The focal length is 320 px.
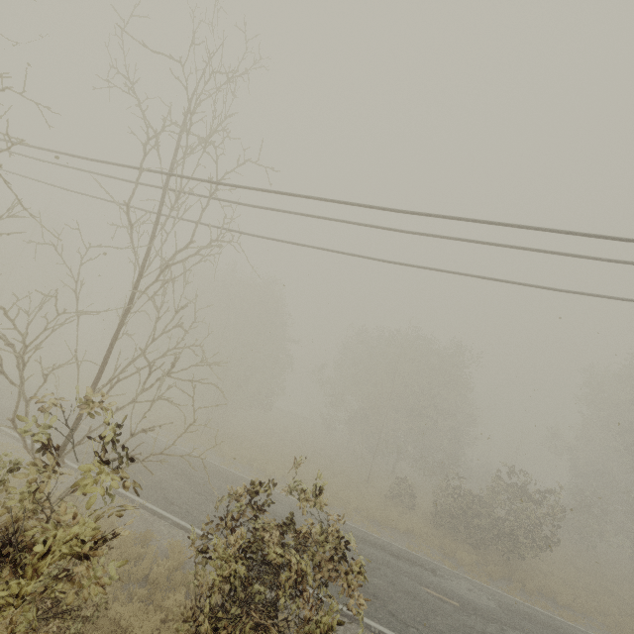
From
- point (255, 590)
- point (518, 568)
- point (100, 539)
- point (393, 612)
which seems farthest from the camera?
point (518, 568)

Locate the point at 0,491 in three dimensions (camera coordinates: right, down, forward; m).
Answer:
(-3.85, 2.13, 3.86)

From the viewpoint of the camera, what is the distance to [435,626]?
11227mm

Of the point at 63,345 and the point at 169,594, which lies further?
the point at 63,345

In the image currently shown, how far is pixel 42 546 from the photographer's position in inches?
114

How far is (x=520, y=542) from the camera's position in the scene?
65.1 feet

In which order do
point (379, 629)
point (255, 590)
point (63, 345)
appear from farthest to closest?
1. point (63, 345)
2. point (379, 629)
3. point (255, 590)

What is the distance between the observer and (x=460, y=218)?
5.77 m

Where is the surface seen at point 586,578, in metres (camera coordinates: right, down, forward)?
(17.80, 17.21, 20.91)

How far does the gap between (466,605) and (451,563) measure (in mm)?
4218

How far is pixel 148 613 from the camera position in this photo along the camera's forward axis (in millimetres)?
8203

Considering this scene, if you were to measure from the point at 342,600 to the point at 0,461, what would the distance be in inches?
462

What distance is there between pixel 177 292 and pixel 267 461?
29.8m

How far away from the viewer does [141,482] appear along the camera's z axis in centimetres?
1447

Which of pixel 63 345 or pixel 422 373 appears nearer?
pixel 422 373

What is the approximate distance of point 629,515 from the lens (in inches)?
1018

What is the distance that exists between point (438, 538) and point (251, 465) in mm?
13144

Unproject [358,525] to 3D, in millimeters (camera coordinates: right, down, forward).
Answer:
(2373, 12036, 18297)

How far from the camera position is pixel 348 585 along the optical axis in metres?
4.70

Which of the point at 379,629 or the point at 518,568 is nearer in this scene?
the point at 379,629
